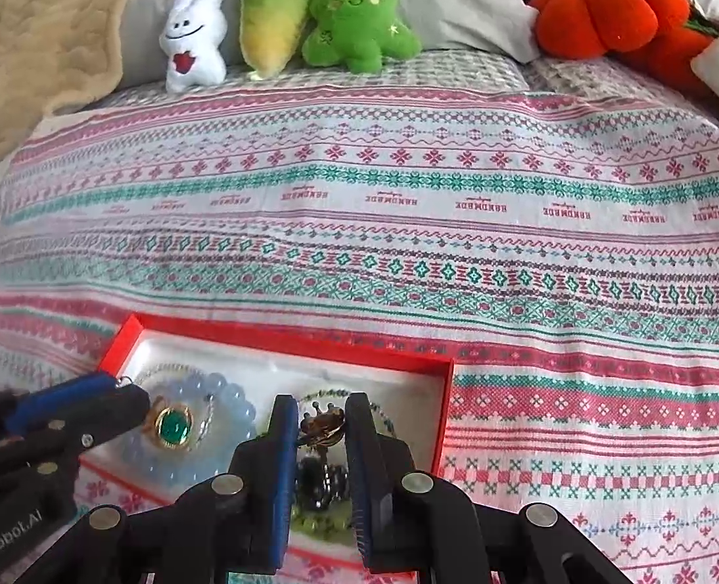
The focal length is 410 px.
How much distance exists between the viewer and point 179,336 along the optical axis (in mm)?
203

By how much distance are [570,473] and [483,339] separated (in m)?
0.089

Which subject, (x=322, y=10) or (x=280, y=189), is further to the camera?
(x=322, y=10)

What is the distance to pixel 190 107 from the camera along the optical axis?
40.6 cm

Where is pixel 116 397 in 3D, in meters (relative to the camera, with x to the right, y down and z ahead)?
(-0.093, 0.041, 0.132)

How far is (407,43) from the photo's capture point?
0.486 metres

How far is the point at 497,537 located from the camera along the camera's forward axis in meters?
0.067

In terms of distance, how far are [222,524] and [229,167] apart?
1.140 ft

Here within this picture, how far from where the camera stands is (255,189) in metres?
0.336

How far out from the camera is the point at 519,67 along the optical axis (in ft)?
1.942

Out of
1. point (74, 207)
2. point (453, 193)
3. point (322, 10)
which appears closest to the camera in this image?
point (453, 193)

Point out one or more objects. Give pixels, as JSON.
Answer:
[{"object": "small gold charm", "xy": [321, 426]}, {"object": "gold ring", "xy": [171, 424]}]

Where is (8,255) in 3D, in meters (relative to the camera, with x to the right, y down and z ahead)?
(-0.394, -0.046, 0.330)

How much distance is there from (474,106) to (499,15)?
1.129 feet

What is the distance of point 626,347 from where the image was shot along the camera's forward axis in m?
0.207

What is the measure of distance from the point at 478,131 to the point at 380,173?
101 millimetres

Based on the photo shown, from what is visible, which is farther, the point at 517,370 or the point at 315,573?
the point at 517,370

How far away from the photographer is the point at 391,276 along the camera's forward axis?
0.860 feet
